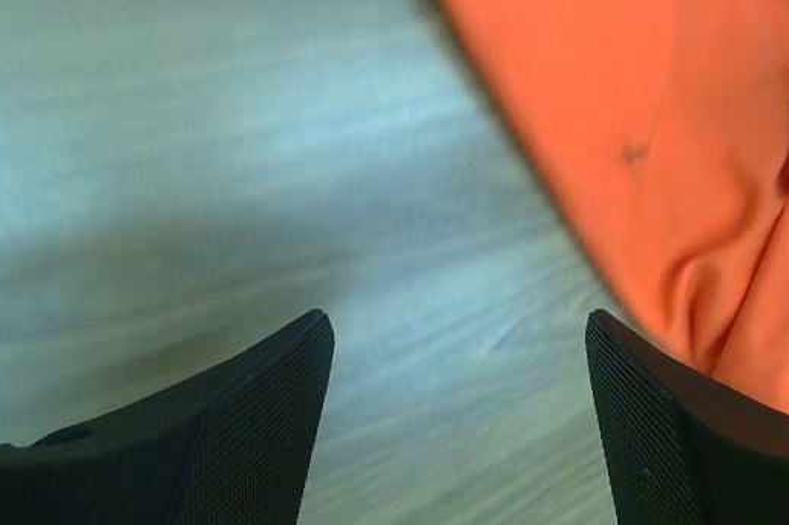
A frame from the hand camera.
Sideways move to line up with the fabric seen at 719,58, please.

Right 123 mm.

Approach-axis distance from fingertips to the fabric seen at 719,58, please.

175 mm.

